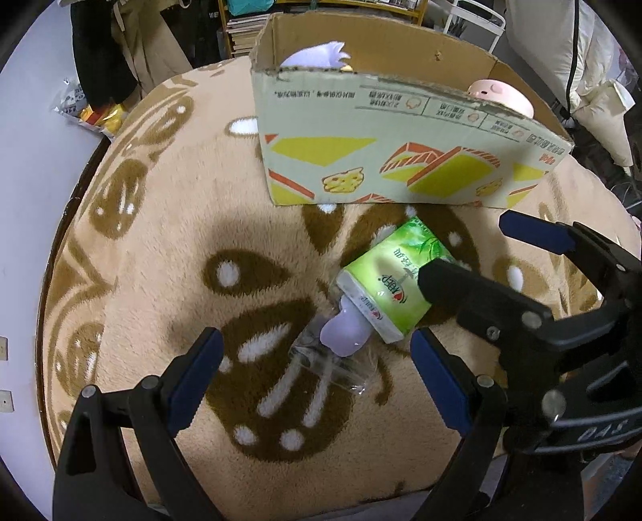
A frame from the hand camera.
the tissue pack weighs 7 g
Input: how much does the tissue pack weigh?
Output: 7 g
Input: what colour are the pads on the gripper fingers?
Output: They're dark blue.
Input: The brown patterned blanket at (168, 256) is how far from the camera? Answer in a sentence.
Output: I'd estimate 0.171 meters.
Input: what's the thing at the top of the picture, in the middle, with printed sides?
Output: It's an open cardboard box.
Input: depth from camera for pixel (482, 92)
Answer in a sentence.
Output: The camera is 0.143 meters from pixel (482, 92).
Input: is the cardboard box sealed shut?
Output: No, its top is open.
